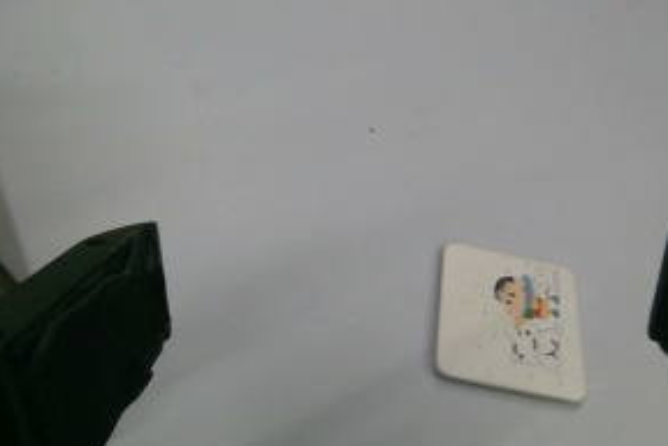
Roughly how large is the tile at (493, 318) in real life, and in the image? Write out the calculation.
Real size ≈ 5.7 cm
Edges: (439, 309), (580, 335)
Size in pixels = √((580 − 439)² + (335 − 309)²) = 143 px
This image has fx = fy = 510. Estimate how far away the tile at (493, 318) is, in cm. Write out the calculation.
Depth = focal length × real size / size in pixels = 510 × 5.7 / 143 = 20.3 cm
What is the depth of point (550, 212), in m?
0.234
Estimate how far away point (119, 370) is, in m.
0.071
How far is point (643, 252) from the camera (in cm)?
23.2
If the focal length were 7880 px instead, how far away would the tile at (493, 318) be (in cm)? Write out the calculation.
Depth = focal length × real size / size in pixels = 7880 × 5.7 / 143 = 314.1 cm
